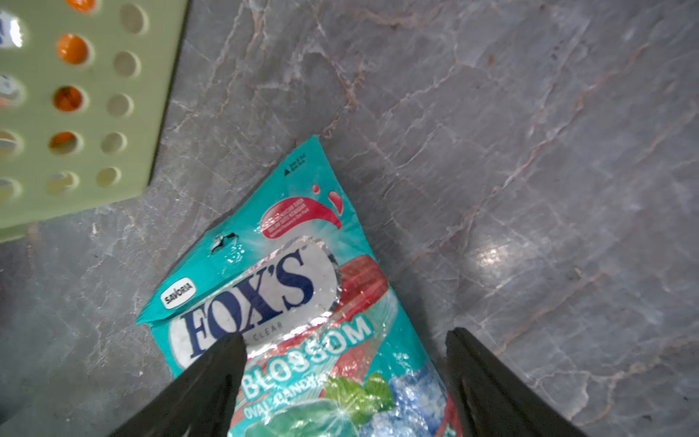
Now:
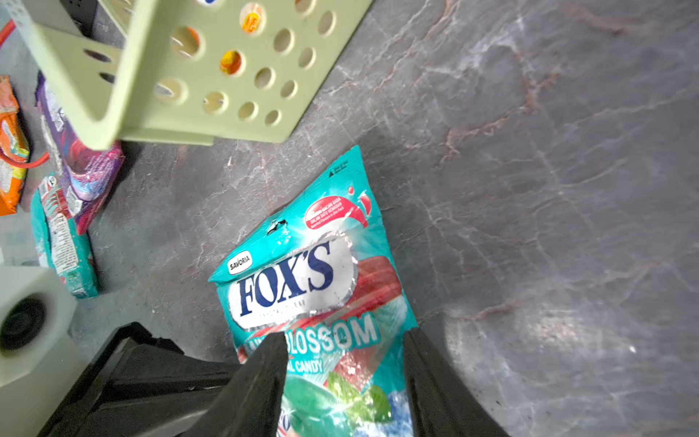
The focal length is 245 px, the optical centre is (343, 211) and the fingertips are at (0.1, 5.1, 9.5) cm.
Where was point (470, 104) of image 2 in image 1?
[305, 113]
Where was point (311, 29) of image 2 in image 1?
[106, 76]
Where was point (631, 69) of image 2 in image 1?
[413, 56]
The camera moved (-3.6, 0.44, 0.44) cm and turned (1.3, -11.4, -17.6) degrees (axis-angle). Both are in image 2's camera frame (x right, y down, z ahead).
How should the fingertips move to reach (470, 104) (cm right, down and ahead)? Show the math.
In image 1: (305, 113)
Lens distortion: small
With the camera's turn undone = (305, 113) rotated by (-1.3, 11.4, 17.6) degrees = (384, 120)
Disparity in x = 384 - 470 = -86 px
Pixels from centre = 384 - 343 = 41 px
Depth = (focal length * move right - pixels from centre * move ahead) / disparity = (245 * (-3.6) - 41 * 0.44) / (-86) = (-882 - 18.04) / (-86) = -900.04 / (-86) = 10.5 cm
Right of the camera ≈ 5.4 cm
Down from the camera ≈ -4.3 cm
Offset = (right, down, depth) - fingertips = (5.4, -4.3, 10.5) - (0.1, 5.1, 9.5) = (5.3, -9.4, 1.0) cm
If I closed now, would that point be between the fingertips? no
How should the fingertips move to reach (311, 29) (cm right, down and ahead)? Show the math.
In image 1: (106, 76)
Lens distortion: small
With the camera's turn undone = (106, 76) rotated by (-1.3, 11.4, 17.6) degrees = (229, 51)
Disparity in x = 229 - 311 = -82 px
Pixels from centre = 229 - 343 = -114 px
Depth = (focal length * move right - pixels from centre * move ahead) / disparity = (245 * (-3.6) - (-114) * 0.44) / (-82) = (-882 - (-50.16)) / (-82) = -831.84 / (-82) = 10.1 cm
Right of the camera ≈ -1.4 cm
Down from the camera ≈ -7.0 cm
Offset = (right, down, depth) - fingertips = (-1.4, -7.0, 10.1) - (0.1, 5.1, 9.5) = (-1.5, -12.1, 0.6) cm
If I closed now, would that point be between the fingertips? no
